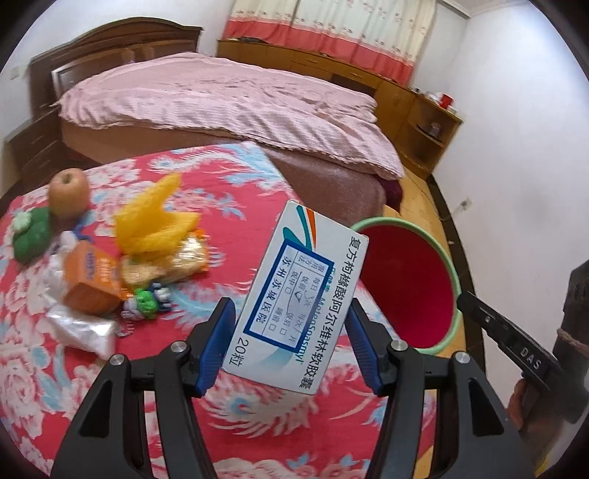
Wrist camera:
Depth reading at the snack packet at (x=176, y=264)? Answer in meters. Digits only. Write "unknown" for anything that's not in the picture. 0.192
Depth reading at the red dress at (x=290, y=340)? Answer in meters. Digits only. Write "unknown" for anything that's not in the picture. unknown
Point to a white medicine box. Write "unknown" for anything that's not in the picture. (x=298, y=294)
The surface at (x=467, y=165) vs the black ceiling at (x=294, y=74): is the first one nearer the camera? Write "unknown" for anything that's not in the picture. unknown
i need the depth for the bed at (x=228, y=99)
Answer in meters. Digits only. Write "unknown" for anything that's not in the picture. 0.744
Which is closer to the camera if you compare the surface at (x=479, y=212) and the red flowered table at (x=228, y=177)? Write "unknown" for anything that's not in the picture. red flowered table at (x=228, y=177)
